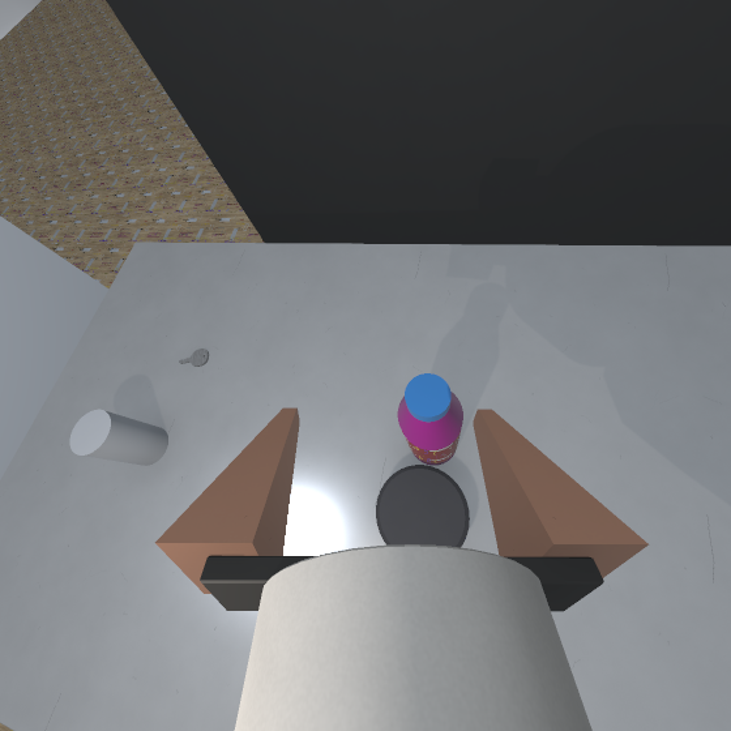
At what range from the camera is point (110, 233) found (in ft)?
5.512

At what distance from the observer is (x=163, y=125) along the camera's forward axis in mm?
2006

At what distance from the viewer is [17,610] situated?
14.92 inches

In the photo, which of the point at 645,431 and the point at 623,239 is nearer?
the point at 645,431

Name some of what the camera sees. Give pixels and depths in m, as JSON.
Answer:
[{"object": "can", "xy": [422, 508], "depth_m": 0.303}, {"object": "key", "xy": [197, 358], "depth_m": 0.466}, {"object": "cylinder", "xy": [118, 439], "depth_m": 0.359}, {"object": "bottle", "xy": [431, 406], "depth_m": 0.214}]

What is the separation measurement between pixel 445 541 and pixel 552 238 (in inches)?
30.05

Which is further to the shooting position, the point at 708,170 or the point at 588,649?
the point at 708,170

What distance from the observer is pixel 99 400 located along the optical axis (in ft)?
1.564

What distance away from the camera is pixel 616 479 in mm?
311

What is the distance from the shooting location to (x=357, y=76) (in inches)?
21.97

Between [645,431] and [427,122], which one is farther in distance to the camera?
[427,122]

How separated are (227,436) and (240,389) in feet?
0.202

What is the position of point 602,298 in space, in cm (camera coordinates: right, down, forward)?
(27.3, -7.7, 38.4)

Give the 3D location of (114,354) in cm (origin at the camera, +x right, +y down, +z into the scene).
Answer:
(-38.2, -1.7, 50.6)

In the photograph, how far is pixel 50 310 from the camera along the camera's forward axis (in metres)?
0.729

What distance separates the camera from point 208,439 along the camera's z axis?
1.364 ft

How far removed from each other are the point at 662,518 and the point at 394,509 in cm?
23.4

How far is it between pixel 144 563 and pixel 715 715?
0.518 meters
